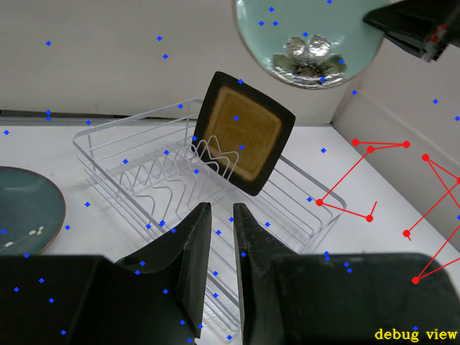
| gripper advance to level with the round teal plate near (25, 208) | 0.153 metres |
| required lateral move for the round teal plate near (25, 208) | Left |
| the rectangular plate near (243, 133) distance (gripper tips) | 0.413 metres |
